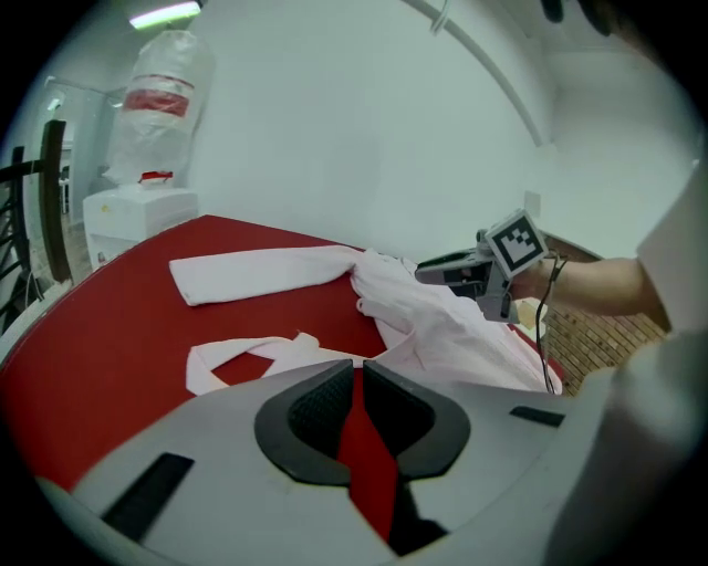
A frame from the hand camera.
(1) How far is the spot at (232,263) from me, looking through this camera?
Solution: 26.0 cm
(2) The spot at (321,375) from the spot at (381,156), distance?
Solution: 74.2 cm
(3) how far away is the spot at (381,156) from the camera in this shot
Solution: 57.7 cm
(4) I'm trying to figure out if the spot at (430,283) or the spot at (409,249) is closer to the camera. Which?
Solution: the spot at (430,283)
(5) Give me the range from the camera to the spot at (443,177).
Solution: 69.5 cm
